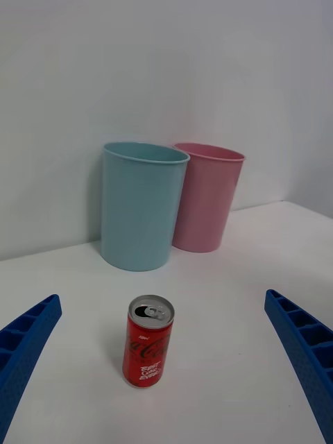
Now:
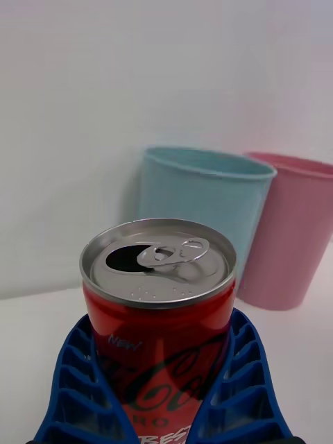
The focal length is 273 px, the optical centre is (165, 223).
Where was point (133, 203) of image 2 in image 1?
[95, 184]
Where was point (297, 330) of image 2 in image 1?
[213, 262]
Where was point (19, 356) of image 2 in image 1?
[28, 290]
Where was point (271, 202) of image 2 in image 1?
[189, 178]
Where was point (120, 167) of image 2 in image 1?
[84, 158]
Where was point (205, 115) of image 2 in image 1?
[142, 118]
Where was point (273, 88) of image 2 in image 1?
[189, 97]
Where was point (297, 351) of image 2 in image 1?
[211, 273]
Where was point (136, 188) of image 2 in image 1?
[96, 173]
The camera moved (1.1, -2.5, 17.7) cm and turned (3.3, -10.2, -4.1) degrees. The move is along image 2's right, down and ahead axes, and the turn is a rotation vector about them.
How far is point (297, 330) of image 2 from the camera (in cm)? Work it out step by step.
In image 1: (213, 262)
Lens distortion: small
With the camera's turn undone = (213, 262) rotated by (-3.3, 10.2, 4.1) degrees = (262, 286)
Disparity in y = 286 − 330 = -44 px
Pixels from centre = 286 − 223 = 63 px
Depth = (focal length × move down − pixels from centre × move ahead) / disparity = (273 × (-2.5) − 63 × 17.7) / (-44) = (-682.5 − 1115.1) / (-44) = -1797.6 / (-44) = 40.9 cm
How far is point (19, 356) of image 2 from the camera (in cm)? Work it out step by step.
In image 1: (28, 290)
Lens distortion: small
With the camera's turn undone = (28, 290) rotated by (-3.3, 10.2, 4.1) degrees = (78, 294)
Disparity in y = 294 − 356 = -62 px
Pixels from centre = 294 − 223 = 71 px
Depth = (focal length × move down − pixels from centre × move ahead) / disparity = (273 × (-2.5) − 71 × 17.7) / (-62) = (-682.5 − 1256.7) / (-62) = -1939.2 / (-62) = 31.3 cm
